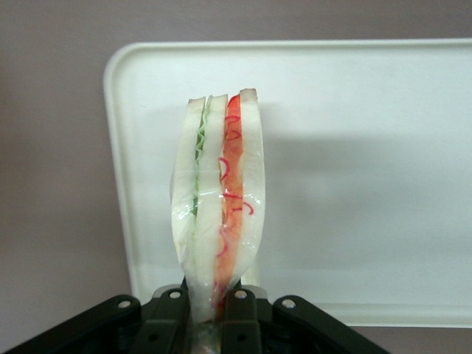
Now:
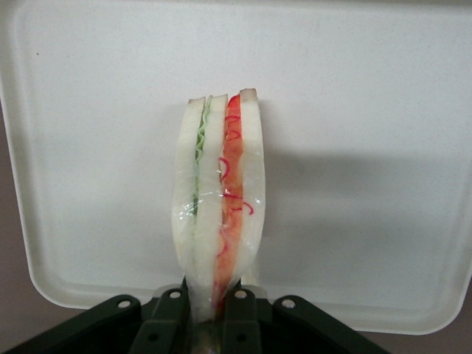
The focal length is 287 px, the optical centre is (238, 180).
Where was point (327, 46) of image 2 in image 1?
[406, 87]
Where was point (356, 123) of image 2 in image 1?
[429, 151]
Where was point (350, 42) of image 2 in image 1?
[426, 83]
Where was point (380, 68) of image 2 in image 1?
[452, 104]
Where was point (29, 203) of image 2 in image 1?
[135, 235]
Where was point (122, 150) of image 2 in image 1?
hidden
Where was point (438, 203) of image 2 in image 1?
out of view
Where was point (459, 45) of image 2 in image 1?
out of view
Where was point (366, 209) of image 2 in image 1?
[436, 222]
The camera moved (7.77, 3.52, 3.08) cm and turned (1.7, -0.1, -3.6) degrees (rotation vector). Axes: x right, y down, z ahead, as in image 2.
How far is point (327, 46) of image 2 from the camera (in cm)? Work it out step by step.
Match in image 1: (406, 87)
Lens distortion: small
Without the rotation = (406, 87) rotated by (-1.7, 0.1, 3.6) degrees = (410, 107)
Disparity in x = 410 - 327 = 83 px
Pixels from centre = 410 - 238 = 172 px
Depth = (focal length · move right - pixels from centre · move ahead) / disparity = (287 · 7.77 - 172 · 3.08) / 83 = (2229.99 - 529.76) / 83 = 1700.23 / 83 = 20.5 cm
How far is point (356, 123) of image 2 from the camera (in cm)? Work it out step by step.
Match in image 1: (429, 151)
Lens distortion: small
Without the rotation = (429, 151) rotated by (-1.7, 0.1, 3.6) degrees = (431, 172)
Disparity in x = 431 - 356 = 75 px
Pixels from centre = 431 - 238 = 193 px
Depth = (focal length · move right - pixels from centre · move ahead) / disparity = (287 · 7.77 - 193 · 3.08) / 75 = (2229.99 - 594.44) / 75 = 1635.55 / 75 = 21.8 cm
